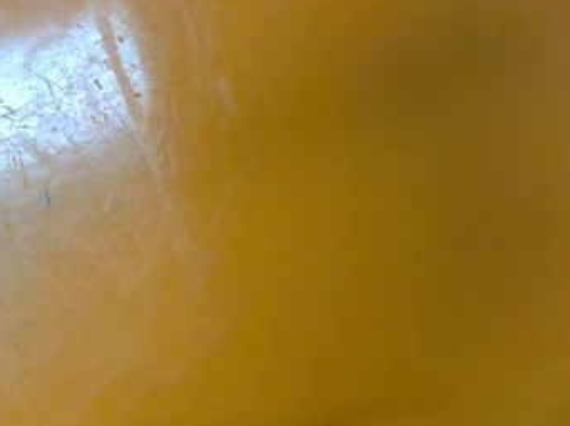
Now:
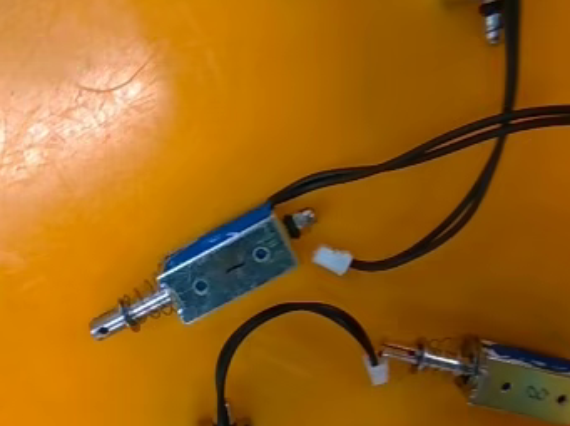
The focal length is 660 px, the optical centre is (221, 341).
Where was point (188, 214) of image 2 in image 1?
out of view
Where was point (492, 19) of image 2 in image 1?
out of view
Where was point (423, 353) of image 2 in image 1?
out of view
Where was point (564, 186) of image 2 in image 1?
out of view
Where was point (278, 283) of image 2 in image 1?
out of view
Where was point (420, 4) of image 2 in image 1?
out of view
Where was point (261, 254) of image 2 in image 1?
out of view
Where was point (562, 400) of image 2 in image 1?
out of view
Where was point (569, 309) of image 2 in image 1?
out of view
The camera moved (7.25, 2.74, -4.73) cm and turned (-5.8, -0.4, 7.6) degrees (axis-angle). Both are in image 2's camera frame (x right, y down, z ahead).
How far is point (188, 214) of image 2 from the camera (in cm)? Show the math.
In image 1: out of view, so can't triangulate
Depth by eye: about 15.7 cm
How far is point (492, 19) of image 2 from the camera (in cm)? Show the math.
In image 1: out of view, so can't triangulate
Depth by eye: about 13.5 cm
